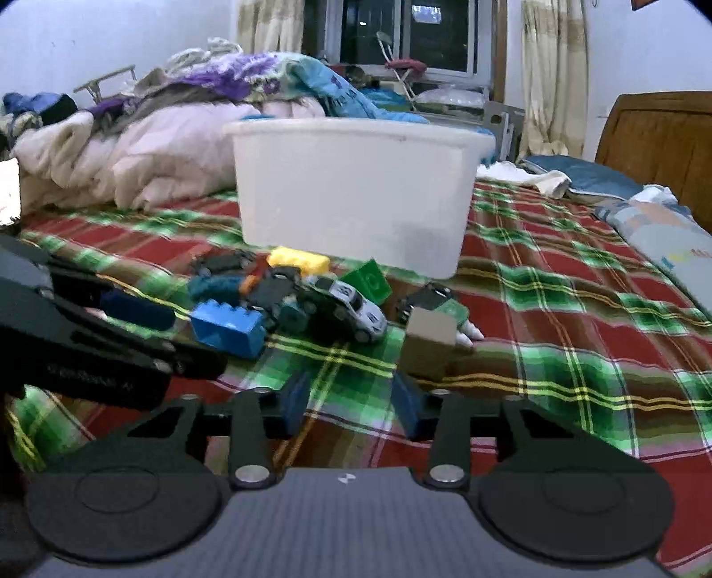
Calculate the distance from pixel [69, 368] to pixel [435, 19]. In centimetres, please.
305.9 centimetres
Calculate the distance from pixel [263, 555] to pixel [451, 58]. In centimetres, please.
295.5 centimetres
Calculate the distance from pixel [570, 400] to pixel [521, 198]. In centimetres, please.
68.4 centimetres
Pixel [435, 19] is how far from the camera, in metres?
1.931 metres
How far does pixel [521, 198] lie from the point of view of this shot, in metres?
0.706 metres
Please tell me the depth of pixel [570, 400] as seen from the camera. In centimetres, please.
16.2 centimetres
